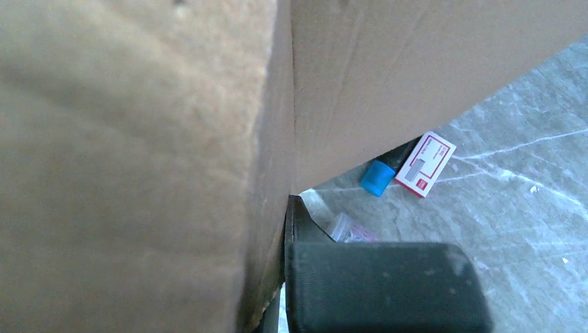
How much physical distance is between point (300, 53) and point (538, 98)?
38.7 centimetres

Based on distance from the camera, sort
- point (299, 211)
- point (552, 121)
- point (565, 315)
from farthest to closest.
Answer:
point (552, 121)
point (565, 315)
point (299, 211)

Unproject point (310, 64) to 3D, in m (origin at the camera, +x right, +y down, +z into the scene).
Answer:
(0.004, -0.032, 0.096)

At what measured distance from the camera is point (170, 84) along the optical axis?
45mm

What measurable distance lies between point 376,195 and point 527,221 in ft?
0.539

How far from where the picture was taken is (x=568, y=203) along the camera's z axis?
32.2 cm

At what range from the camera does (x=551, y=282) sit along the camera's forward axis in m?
0.306

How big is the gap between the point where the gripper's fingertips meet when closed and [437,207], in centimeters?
24.0

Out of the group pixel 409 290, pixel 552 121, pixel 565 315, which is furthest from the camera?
pixel 552 121

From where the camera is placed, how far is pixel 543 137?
0.340m

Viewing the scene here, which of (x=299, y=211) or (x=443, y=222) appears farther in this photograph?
(x=443, y=222)

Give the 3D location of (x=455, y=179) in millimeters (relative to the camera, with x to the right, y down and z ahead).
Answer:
(174, 16, 334)

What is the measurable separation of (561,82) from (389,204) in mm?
256

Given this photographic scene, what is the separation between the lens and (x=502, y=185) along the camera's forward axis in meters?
0.330

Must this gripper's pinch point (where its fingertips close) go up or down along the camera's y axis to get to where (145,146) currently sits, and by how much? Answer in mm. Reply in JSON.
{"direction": "up", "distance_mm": 21}

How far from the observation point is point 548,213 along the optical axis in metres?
0.321

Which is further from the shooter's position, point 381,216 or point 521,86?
point 521,86

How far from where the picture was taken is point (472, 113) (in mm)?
350

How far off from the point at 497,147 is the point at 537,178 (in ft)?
0.174

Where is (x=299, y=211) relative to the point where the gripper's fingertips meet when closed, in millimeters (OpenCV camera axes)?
(6, -1, -31)

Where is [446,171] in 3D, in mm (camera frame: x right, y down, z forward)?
(165, 7, 337)

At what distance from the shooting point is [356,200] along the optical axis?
0.335 metres

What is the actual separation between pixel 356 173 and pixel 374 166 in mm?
22

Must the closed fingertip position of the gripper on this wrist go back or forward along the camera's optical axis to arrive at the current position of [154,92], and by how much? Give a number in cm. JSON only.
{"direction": "back", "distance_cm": 10.6}

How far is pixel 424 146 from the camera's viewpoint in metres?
0.329

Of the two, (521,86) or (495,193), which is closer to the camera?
(495,193)
